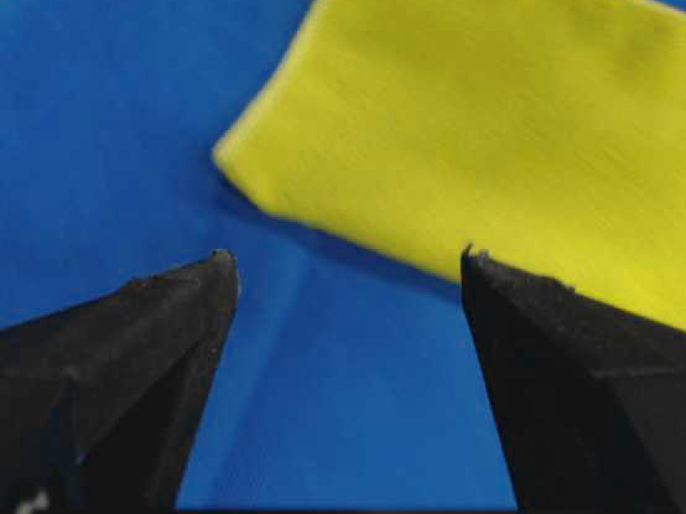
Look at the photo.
In camera coordinates, the spot at (359, 333) has a depth of 23.3 centimetres.
The spot at (630, 394) sits 7.9 centimetres from the camera.
The spot at (56, 39) is at a depth of 29.2 centimetres.
The depth of the spot at (202, 136) is 26.8 centimetres.
The image puts the spot at (419, 237) at a depth of 24.5 centimetres.
